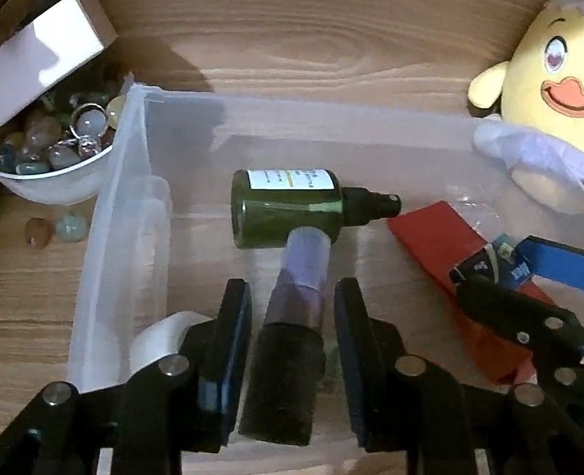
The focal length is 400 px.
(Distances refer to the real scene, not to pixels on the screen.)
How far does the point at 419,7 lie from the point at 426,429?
29.0 cm

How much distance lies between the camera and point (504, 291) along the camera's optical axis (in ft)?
0.45

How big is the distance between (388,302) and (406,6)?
0.21m

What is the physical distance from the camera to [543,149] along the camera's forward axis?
225mm

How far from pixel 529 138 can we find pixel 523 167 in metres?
0.02

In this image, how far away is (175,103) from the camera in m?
0.17

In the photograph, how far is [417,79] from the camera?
306mm

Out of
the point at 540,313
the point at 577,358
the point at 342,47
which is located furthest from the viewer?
the point at 342,47

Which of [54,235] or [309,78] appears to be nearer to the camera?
[54,235]

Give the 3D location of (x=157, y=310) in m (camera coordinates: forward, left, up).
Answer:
(0.180, 0.064, -0.036)

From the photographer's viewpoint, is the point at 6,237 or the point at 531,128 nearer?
the point at 6,237

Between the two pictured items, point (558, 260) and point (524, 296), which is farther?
point (558, 260)

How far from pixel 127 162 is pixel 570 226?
0.825 feet

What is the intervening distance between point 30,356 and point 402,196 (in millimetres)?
245

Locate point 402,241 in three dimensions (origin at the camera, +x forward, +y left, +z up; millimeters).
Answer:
(236, -68, -3)

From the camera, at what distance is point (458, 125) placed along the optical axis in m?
0.22

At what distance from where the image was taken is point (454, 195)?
27.0cm

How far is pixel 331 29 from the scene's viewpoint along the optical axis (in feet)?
0.83

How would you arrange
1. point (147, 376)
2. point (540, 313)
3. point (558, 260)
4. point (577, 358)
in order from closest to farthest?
point (147, 376), point (577, 358), point (540, 313), point (558, 260)

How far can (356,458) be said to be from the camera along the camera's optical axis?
0.16m

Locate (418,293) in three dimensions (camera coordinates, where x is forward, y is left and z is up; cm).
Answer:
(21.7, -7.2, -3.3)

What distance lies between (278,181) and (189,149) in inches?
2.07

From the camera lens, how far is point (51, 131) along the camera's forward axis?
16.3 centimetres
